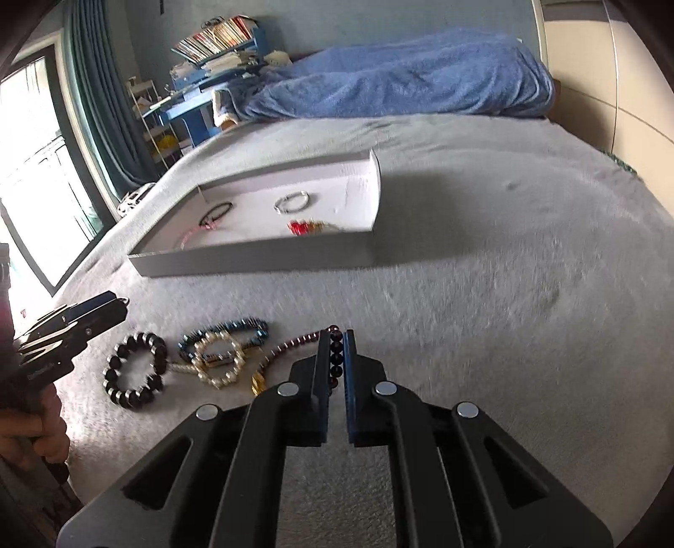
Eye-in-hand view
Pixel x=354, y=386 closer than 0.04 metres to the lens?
nope
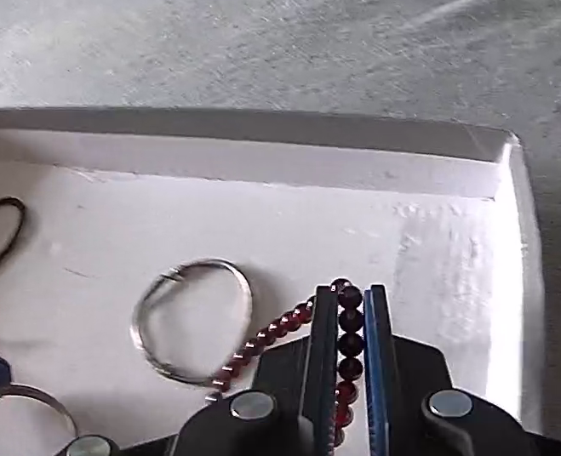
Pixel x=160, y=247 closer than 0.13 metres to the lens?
nope
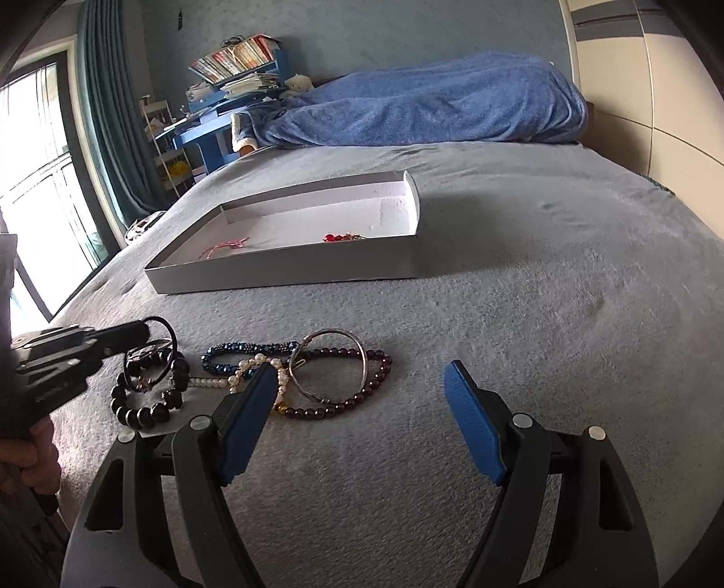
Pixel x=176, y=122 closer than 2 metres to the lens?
yep
